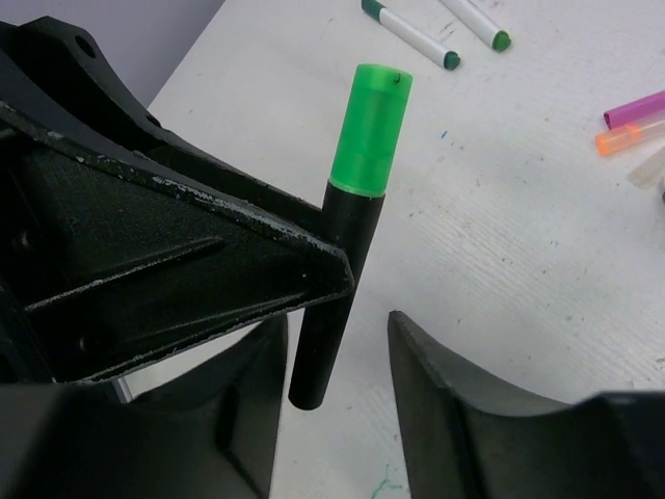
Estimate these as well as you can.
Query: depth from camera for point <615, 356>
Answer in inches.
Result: 8.3 in
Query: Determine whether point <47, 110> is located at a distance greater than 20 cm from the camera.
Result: no
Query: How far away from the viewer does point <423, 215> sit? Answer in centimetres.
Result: 28.5 cm
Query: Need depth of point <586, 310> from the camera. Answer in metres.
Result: 0.223 m
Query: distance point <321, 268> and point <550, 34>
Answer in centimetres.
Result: 27.2 cm
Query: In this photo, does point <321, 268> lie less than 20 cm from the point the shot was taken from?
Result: yes
